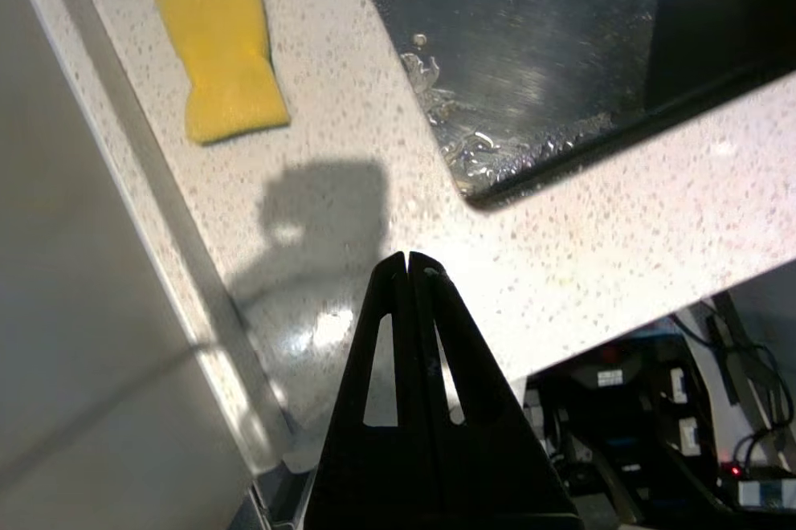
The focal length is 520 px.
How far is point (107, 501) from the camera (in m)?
0.176
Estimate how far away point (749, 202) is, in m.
0.305
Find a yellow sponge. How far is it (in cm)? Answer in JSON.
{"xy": [214, 19], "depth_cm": 28.7}
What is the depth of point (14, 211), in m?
0.197
